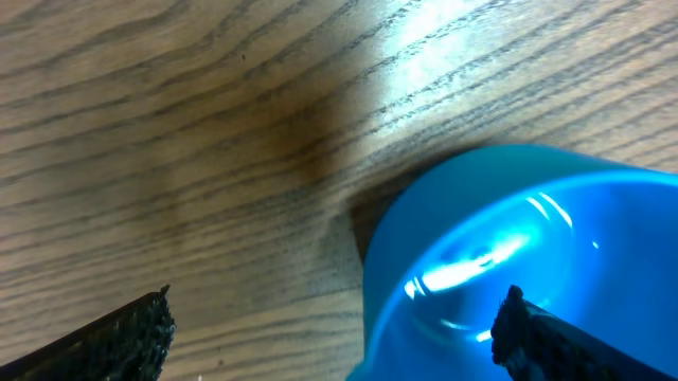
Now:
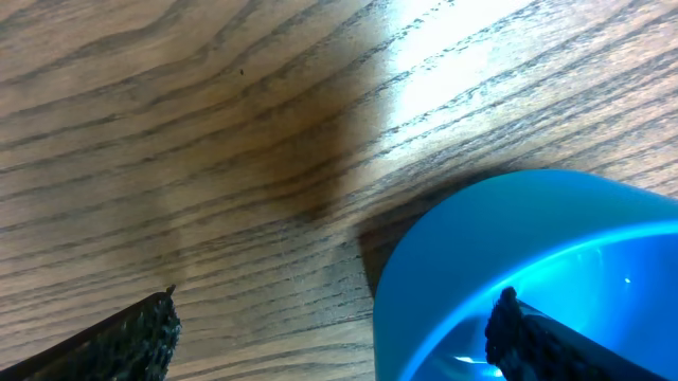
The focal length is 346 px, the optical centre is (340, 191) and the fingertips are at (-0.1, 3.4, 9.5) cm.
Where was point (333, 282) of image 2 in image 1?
[327, 253]
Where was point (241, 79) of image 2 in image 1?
[243, 64]
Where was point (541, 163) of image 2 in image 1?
[516, 141]
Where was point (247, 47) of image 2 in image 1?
[248, 34]
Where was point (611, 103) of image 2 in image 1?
[579, 85]
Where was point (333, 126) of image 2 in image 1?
[326, 107]
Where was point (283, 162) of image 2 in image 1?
[281, 140]
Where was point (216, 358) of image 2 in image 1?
[219, 326]
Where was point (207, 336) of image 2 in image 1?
[211, 304]
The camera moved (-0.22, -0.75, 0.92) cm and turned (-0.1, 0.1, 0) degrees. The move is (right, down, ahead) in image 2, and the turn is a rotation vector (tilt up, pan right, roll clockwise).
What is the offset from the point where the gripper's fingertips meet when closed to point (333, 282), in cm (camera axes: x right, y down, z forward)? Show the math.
Same point in image 1: (327, 253)
Lens distortion: small
Without the rotation = (327, 253) rotated by (0.1, -0.1, 0) degrees = (326, 252)
Disparity in y = 252 - 282 = -30 px
Pixels from centre = 252 - 191 = 61 px
Depth = (focal length · move down - pixels from centre · move ahead) / disparity = (346 · (-0.75) - 61 · 0.92) / (-30) = (-259.5 - 56.12) / (-30) = -315.62 / (-30) = 10.5 cm
Right of the camera = (x - centre x) · depth / focal length = (333 - 340) · 10.5 / 346 = -0.2 cm
Down from the camera = (y - centre y) · depth / focal length = (282 - 191) · 10.5 / 346 = 2.8 cm
From the fingertips = (right, down, depth) - fingertips = (-0.2, 2.8, 10.5) - (-0.1, 3.4, 9.5) = (-0.1, -0.6, 1.0) cm
Between the fingers? maybe
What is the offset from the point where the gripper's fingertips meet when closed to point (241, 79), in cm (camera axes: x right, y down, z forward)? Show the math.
Same point in image 1: (243, 64)
Lens distortion: small
Without the rotation = (243, 64) rotated by (0.1, -0.1, 0) degrees = (242, 63)
Disparity in y = 63 - 79 = -16 px
Pixels from centre = 63 - 191 = -128 px
Depth = (focal length · move down - pixels from centre · move ahead) / disparity = (346 · (-0.75) - (-128) · 0.92) / (-16) = (-259.5 - (-117.76)) / (-16) = -141.74 / (-16) = 8.9 cm
Right of the camera = (x - centre x) · depth / focal length = (241 - 340) · 8.9 / 346 = -2.5 cm
Down from the camera = (y - centre y) · depth / focal length = (79 - 191) · 8.9 / 346 = -2.9 cm
From the fingertips = (right, down, depth) - fingertips = (-2.5, -2.9, 8.9) - (-0.1, 3.4, 9.5) = (-2.4, -6.3, -0.6) cm
Between the fingers? no
